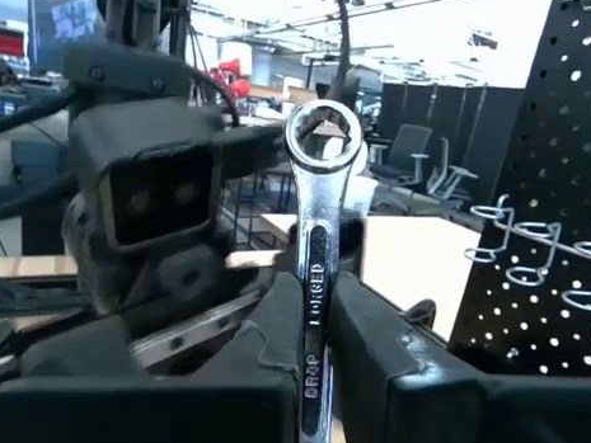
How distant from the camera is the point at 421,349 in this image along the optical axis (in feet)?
0.220

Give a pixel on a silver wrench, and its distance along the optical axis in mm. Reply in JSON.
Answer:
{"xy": [319, 185], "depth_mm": 100}

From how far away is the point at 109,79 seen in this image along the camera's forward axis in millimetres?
196

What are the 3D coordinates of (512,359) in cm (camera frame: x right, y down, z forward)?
(18.8, 12.0, 36.3)

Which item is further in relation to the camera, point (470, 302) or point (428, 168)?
point (428, 168)

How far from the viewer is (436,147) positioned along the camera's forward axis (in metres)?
4.563

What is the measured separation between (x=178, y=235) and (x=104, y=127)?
0.164 feet

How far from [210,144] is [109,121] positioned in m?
0.038

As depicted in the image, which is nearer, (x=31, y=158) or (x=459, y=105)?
(x=31, y=158)

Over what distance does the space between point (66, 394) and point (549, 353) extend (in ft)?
1.281

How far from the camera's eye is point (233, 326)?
174 millimetres

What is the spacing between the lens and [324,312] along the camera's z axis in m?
0.098

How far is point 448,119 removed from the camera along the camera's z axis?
454.4 centimetres

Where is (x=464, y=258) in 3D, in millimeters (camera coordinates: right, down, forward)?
(410, 90, 1018)

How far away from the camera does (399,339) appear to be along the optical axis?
0.231 feet

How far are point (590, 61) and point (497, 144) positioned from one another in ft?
13.880

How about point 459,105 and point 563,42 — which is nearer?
point 563,42

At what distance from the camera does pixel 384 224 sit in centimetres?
124.9
